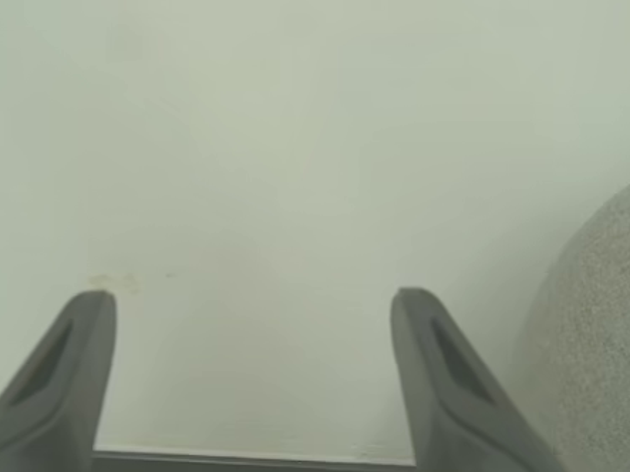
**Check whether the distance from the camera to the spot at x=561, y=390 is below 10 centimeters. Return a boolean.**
false

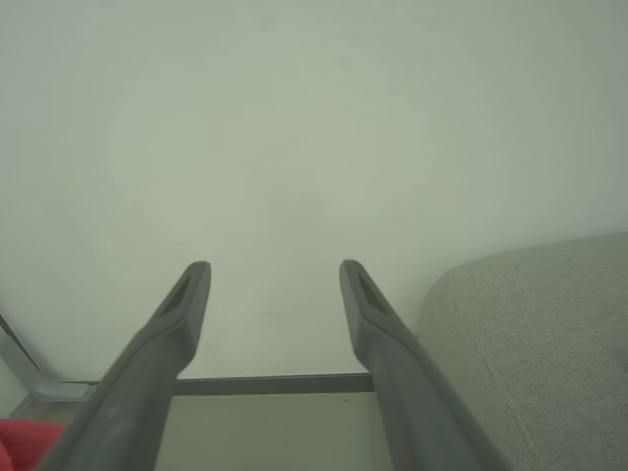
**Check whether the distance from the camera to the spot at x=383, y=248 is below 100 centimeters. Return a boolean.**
true

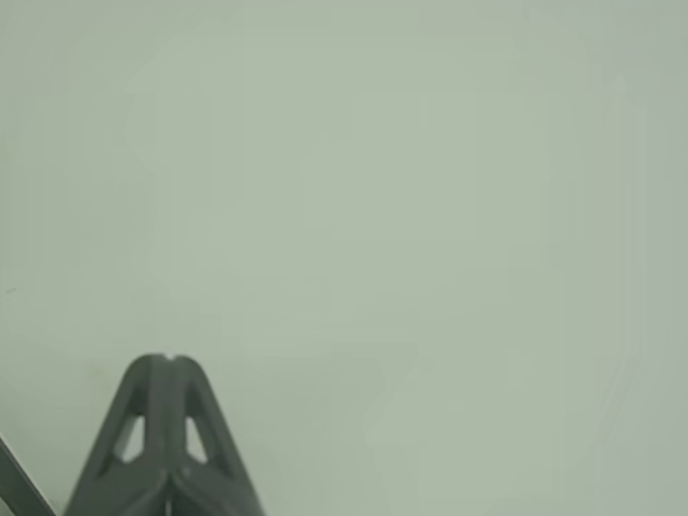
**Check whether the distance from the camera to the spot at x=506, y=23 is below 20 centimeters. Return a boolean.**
false

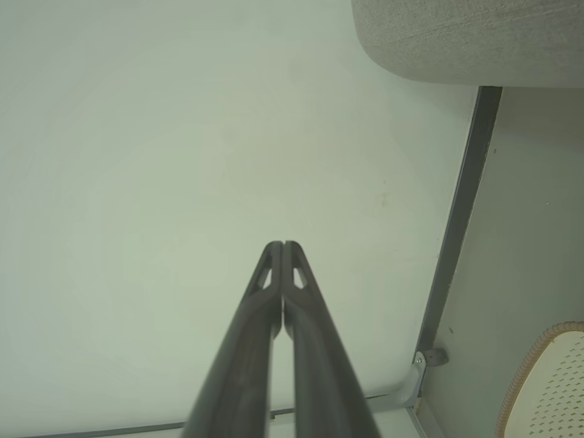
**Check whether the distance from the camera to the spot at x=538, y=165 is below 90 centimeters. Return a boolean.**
true

